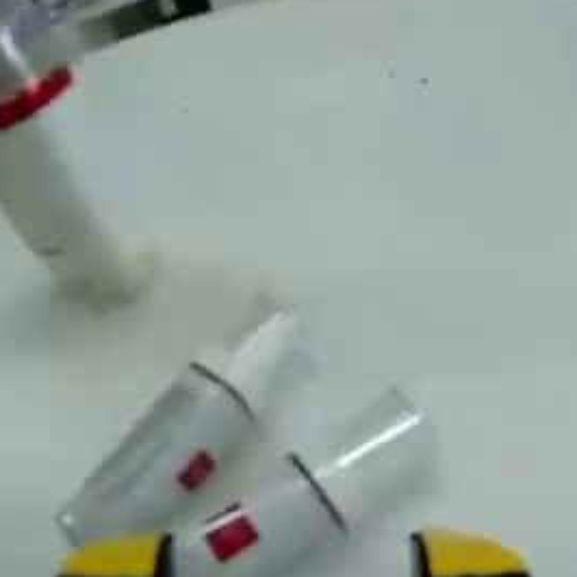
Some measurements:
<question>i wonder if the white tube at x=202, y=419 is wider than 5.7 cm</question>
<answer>no</answer>
